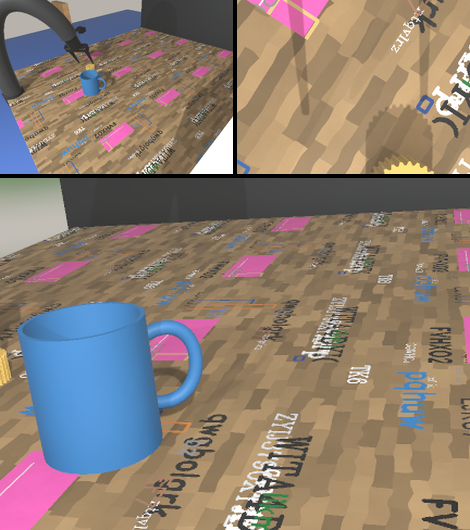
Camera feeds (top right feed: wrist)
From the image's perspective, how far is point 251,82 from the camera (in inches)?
7.29

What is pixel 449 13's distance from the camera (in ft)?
0.652

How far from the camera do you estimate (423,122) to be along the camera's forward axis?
19.1 centimetres

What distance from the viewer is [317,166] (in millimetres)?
183

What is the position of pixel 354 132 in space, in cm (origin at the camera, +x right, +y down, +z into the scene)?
(0.0, 3.4, 18.7)

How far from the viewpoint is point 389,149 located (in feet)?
0.615

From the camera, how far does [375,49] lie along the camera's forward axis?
19.3cm

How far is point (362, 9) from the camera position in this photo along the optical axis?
19.5 cm

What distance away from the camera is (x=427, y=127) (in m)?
0.191

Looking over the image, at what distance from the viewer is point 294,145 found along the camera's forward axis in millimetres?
183
